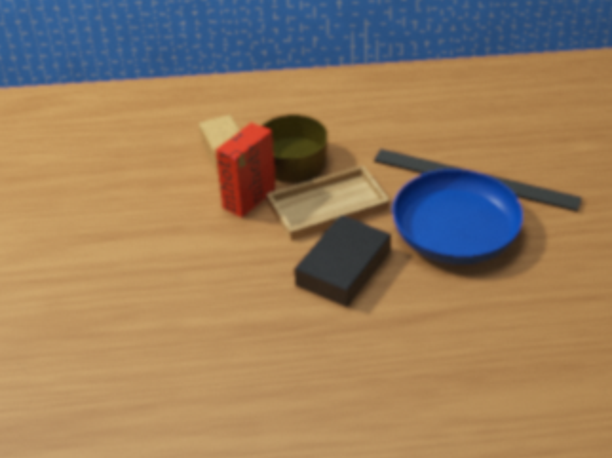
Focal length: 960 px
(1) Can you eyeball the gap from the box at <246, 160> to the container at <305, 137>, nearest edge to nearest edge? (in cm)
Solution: around 0.7 centimeters
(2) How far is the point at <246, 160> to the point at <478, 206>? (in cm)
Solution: around 19.4 centimeters
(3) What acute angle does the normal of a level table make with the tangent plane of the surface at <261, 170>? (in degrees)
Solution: around 0°
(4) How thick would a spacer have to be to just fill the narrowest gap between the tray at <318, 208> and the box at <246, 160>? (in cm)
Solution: around 0.5 centimeters
